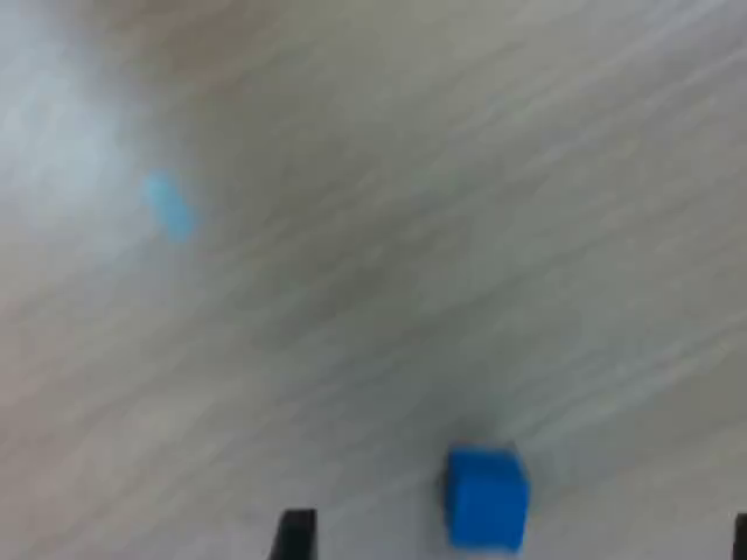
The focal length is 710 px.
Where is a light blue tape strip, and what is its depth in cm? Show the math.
Location: (175, 215)
Edges: (149, 176), (189, 236)
Span in pixels = √((189 − 149)² + (236 − 176)²) = 72 px
Physical span ≈ 2.5 cm
Depth = focal length × physical span ÷ span in pixels = 710 × 2.5 ÷ 72 = 24.7 cm
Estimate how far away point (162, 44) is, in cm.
24.5
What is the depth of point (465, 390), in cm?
26.8
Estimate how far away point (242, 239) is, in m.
0.258
